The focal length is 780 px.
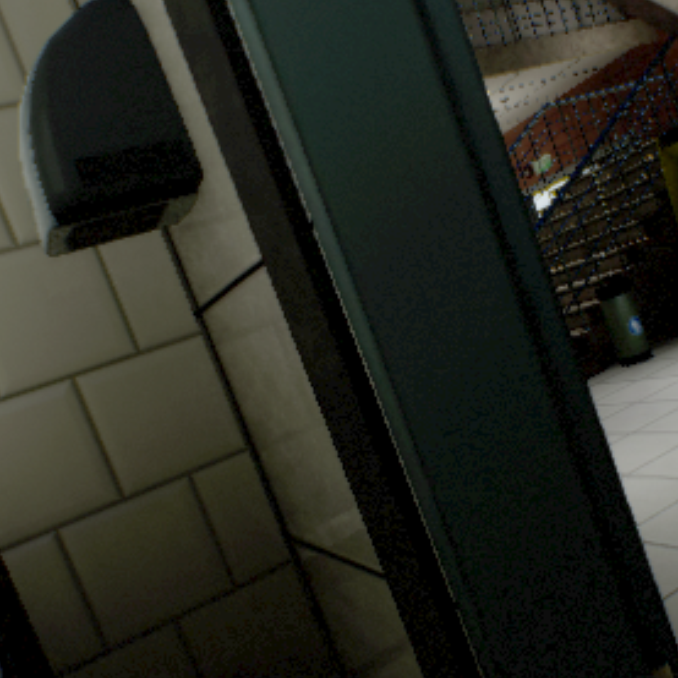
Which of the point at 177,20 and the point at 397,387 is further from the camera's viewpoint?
the point at 177,20

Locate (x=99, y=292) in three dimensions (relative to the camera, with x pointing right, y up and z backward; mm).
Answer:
(-440, 81, -1574)

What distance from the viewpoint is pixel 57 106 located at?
1.19m

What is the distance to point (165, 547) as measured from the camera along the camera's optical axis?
155cm

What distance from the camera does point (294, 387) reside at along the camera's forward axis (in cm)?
121

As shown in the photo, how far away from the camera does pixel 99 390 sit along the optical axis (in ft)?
5.09

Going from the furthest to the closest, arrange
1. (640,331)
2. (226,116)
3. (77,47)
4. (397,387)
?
(640,331), (77,47), (226,116), (397,387)

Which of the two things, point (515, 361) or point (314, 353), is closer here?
point (515, 361)

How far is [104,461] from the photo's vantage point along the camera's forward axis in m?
1.54

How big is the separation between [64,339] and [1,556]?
0.40 meters

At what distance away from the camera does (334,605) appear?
58.2 inches

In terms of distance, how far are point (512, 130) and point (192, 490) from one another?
12.9 meters

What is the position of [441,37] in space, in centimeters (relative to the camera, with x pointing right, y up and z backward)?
(14, 38, -103)

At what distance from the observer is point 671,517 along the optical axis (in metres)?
2.59

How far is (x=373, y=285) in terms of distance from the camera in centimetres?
89

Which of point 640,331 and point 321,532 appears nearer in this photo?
point 321,532

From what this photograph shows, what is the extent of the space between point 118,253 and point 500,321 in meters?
0.91

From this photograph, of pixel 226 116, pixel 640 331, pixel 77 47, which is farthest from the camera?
pixel 640 331

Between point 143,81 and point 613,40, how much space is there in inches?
394

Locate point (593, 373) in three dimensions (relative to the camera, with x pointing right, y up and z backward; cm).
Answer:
(205, -28, -602)

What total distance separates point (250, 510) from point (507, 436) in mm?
819

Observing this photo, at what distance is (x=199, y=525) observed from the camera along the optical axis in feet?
5.17

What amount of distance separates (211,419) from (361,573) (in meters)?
0.51
